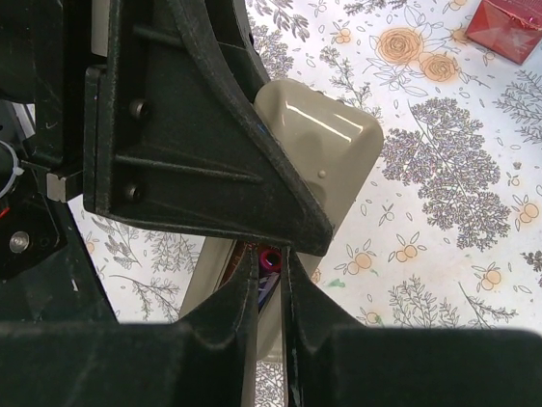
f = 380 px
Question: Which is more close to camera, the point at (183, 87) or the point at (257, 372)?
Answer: the point at (183, 87)

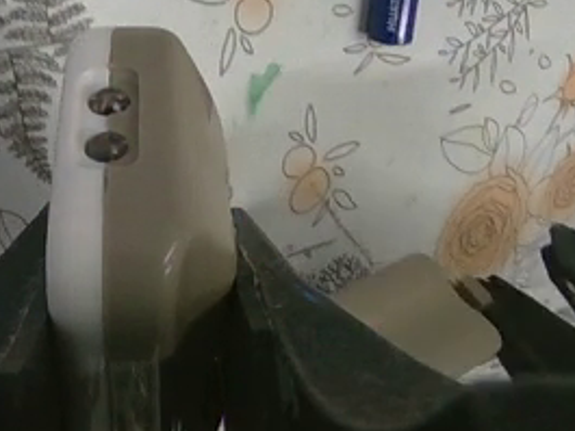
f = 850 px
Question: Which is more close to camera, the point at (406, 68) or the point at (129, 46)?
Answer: the point at (129, 46)

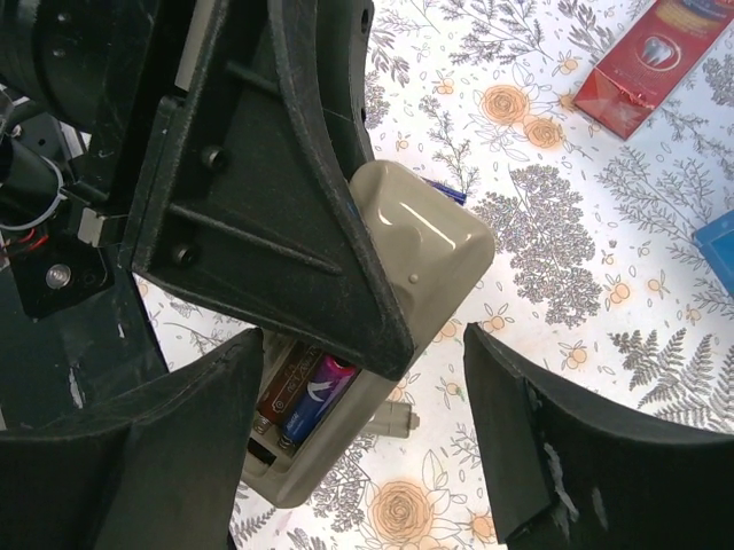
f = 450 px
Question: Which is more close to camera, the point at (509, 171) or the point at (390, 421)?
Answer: the point at (390, 421)

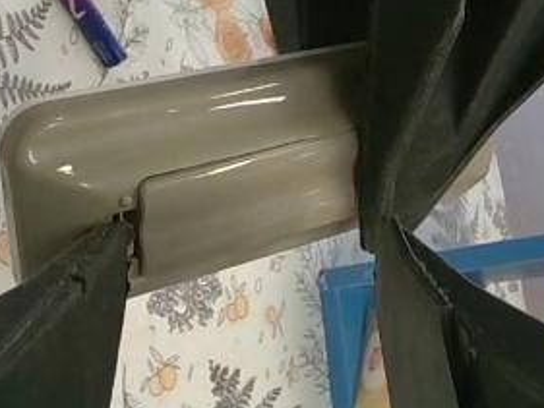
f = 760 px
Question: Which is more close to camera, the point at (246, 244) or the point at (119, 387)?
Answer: the point at (246, 244)

